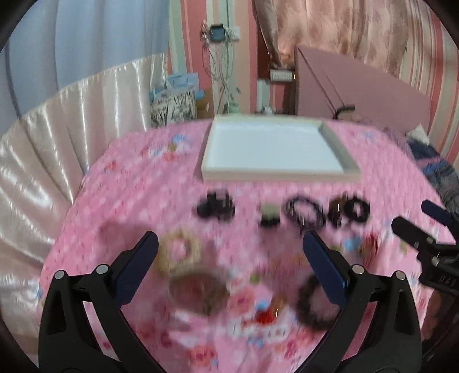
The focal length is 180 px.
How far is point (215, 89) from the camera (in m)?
1.02
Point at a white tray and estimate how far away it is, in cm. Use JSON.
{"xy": [246, 148], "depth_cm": 40.4}
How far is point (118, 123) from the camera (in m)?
0.50
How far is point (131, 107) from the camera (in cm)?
50.2
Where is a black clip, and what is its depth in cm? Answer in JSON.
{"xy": [219, 205], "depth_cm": 25.3}
